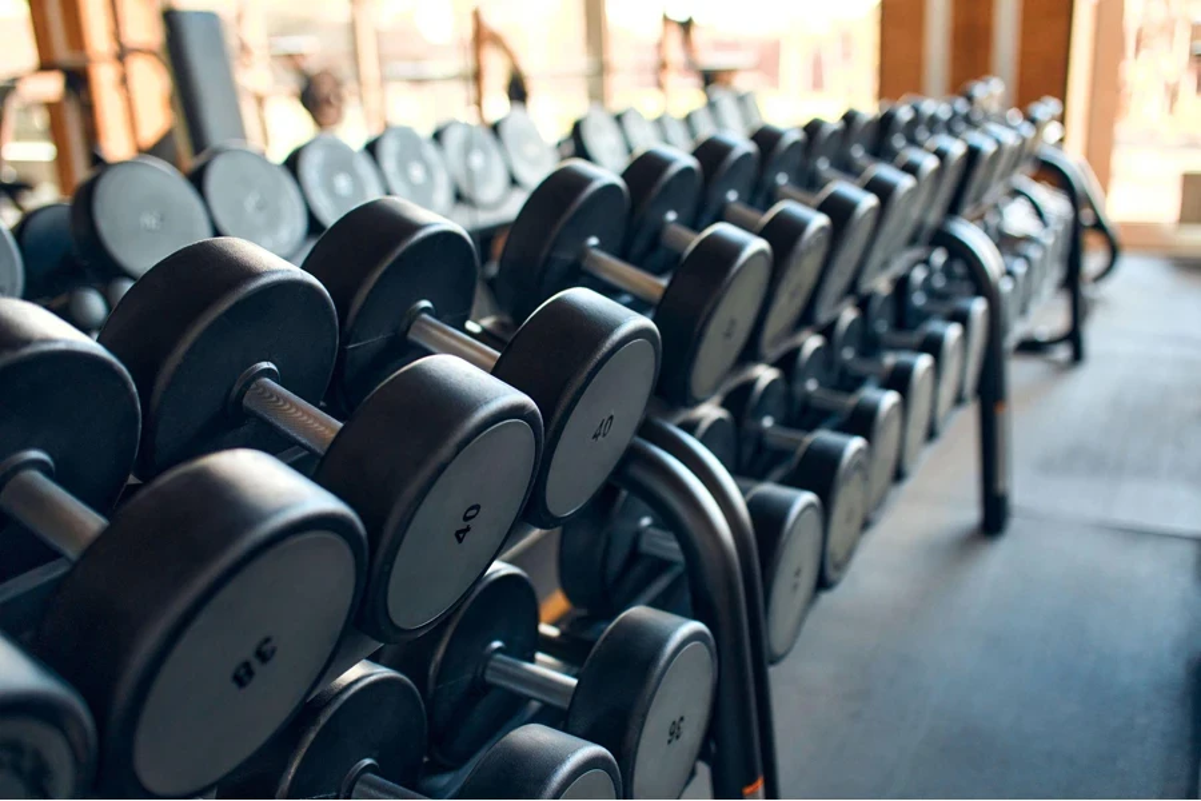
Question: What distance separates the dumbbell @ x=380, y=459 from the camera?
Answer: 996 millimetres from the camera.

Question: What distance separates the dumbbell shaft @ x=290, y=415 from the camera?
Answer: 1083 millimetres from the camera.

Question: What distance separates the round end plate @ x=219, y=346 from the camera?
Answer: 1068 millimetres from the camera.

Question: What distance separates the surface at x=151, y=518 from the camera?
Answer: 886 millimetres from the camera.

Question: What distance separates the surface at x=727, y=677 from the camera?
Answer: 1444 millimetres from the camera.

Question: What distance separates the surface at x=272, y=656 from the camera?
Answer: 931 millimetres from the camera.

